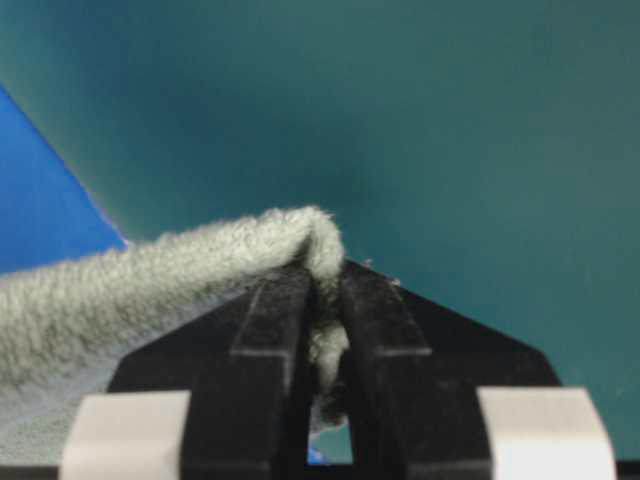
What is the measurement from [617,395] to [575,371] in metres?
0.023

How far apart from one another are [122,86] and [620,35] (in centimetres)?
25.9

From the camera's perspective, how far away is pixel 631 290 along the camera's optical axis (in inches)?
11.59

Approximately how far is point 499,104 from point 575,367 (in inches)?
5.63

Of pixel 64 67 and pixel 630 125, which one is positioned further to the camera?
pixel 64 67

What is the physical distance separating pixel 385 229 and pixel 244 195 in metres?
0.085

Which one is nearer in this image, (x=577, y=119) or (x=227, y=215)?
(x=577, y=119)

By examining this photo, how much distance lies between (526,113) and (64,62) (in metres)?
0.270

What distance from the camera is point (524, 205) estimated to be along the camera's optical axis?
0.966ft

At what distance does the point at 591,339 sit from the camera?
31.7 cm

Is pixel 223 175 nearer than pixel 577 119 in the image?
No

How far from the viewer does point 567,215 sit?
28.9cm

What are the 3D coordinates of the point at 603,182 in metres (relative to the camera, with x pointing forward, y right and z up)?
(0.275, 0.122, 0.028)

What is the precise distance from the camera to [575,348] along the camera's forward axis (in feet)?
1.060

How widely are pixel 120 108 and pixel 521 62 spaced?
0.758 ft

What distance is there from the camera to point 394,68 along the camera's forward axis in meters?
0.287

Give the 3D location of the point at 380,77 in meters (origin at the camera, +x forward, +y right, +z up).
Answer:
(0.292, 0.029, 0.077)

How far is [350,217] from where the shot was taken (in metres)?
0.339

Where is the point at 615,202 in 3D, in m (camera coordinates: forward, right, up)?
(0.277, 0.128, 0.020)

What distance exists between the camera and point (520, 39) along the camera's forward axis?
26.0 centimetres

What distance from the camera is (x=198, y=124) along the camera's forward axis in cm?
35.6
